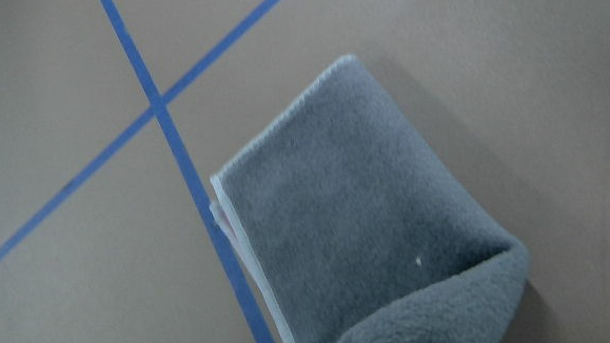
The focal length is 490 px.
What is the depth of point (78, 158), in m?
0.371
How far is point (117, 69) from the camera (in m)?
0.384
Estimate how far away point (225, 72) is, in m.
0.331
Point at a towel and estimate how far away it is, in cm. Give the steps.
Pixel: (380, 266)
Edge pixels: (279, 332), (453, 178)
Apparent size = sqrt((453 - 279)**2 + (332 - 178)**2) = 232 px
Actual size ~ 11.4 cm
Distance = focal length * actual size / apparent size = 490 * 11.4 / 232 = 24.1 cm
